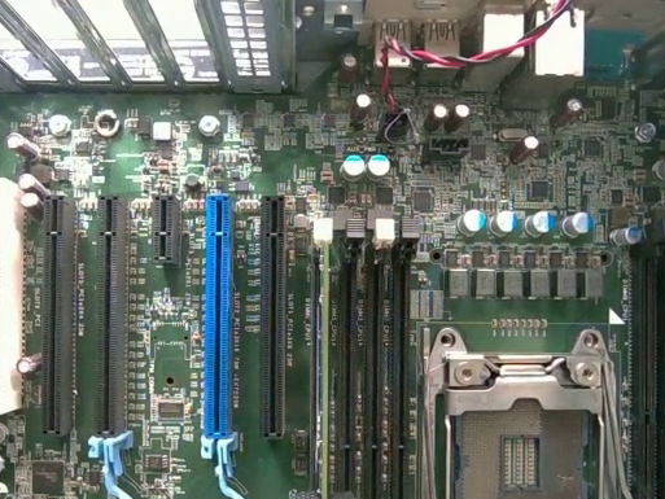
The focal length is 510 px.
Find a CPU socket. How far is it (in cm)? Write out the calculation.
Position in the image: (528, 476)
Opposite edges: (421, 459), (618, 463)
Span in the image = √((618 − 421)² + (463 − 459)²) = 197 px
Physical span ≈ 7.7 cm
Depth = focal length × physical span ÷ span in the image = 510 × 7.7 ÷ 197 = 19.9 cm
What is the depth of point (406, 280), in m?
0.20
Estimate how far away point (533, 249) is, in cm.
20.1
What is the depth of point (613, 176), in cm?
20.2
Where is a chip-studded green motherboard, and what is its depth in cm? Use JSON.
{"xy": [516, 292], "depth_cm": 19.7}
